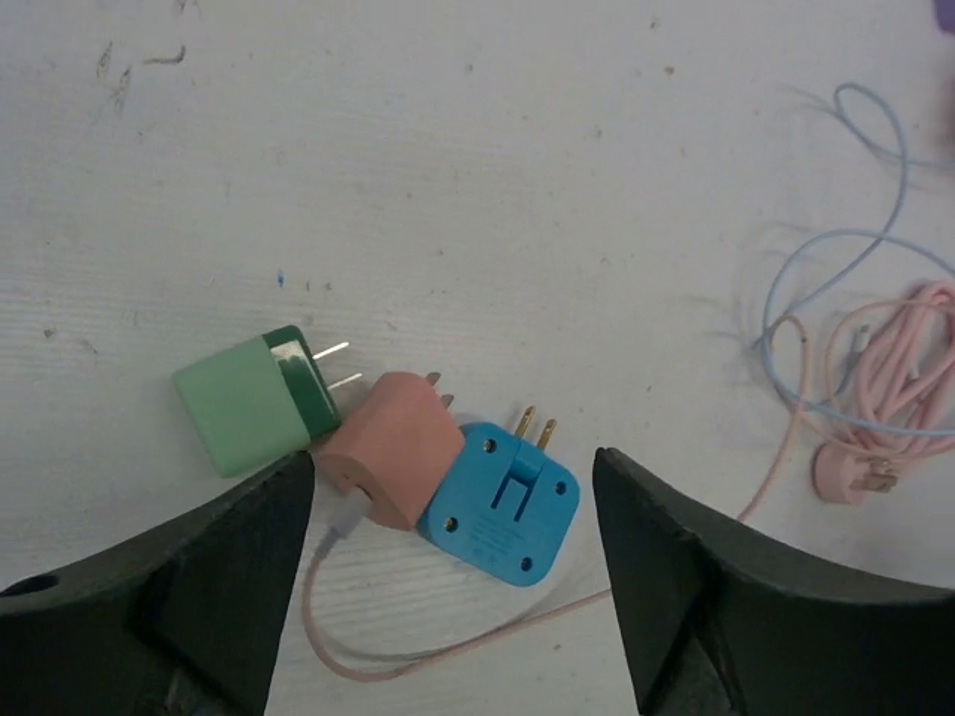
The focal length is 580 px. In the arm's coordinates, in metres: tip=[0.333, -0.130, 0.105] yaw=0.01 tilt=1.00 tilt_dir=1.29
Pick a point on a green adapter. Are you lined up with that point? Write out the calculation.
Green adapter: at (257, 399)
Going straight down, the gripper lands at: (382, 446)
Offset right in the image ≈ -0.043 m
Offset up in the image ≈ 0.016 m
Image right, in the arm's axes = (cos(yaw), sin(yaw)) = (cos(0.01), sin(0.01)) = (1.000, 0.010)
Image up, in the arm's axes = (-sin(yaw), cos(yaw)) = (-0.010, 1.000)
Move = offset right × image right + offset up × image up = -0.043 × (1.000, 0.010) + 0.016 × (-0.010, 1.000) = (-0.043, 0.016) m
New position = tip + move = (0.333, -0.130) + (-0.043, 0.016) = (0.290, -0.114) m
Length of the move = √((-0.043)² + 0.016²) = 0.046 m
Lined up (within 0.02 m)? 0.046 ≥ 0.02, so no
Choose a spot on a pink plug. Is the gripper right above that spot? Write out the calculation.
Pink plug: at (399, 440)
Going straight down, the gripper lands at: (382, 446)
Offset right in the image ≈ 0.006 m
Offset up in the image ≈ 0.002 m
Image right, in the arm's axes = (cos(yaw), sin(yaw)) = (cos(0.01), sin(0.01)) = (1.000, 0.010)
Image up, in the arm's axes = (-sin(yaw), cos(yaw)) = (-0.010, 1.000)
Move = offset right × image right + offset up × image up = 0.006 × (1.000, 0.010) + 0.002 × (-0.010, 1.000) = (0.006, 0.002) m
New position = tip + move = (0.333, -0.130) + (0.006, 0.002) = (0.339, -0.128) m
Length of the move = √(0.006² + 0.002²) = 0.006 m
Lined up (within 0.02 m)? 0.006 < 0.02, so yes
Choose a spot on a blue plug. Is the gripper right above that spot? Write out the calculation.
Blue plug: at (502, 507)
Going straight down, the gripper lands at: (382, 446)
Offset right in the image ≈ 0.055 m
Offset up in the image ≈ -0.027 m
Image right, in the arm's axes = (cos(yaw), sin(yaw)) = (cos(0.01), sin(0.01)) = (1.000, 0.010)
Image up, in the arm's axes = (-sin(yaw), cos(yaw)) = (-0.010, 1.000)
Move = offset right × image right + offset up × image up = 0.055 × (1.000, 0.010) + (-0.027) × (-0.010, 1.000) = (0.055, -0.026) m
New position = tip + move = (0.333, -0.130) + (0.055, -0.026) = (0.388, -0.156) m
Length of the move = √(0.055² + (-0.026)²) = 0.061 m
Lined up (within 0.02 m)? 0.061 ≥ 0.02, so no
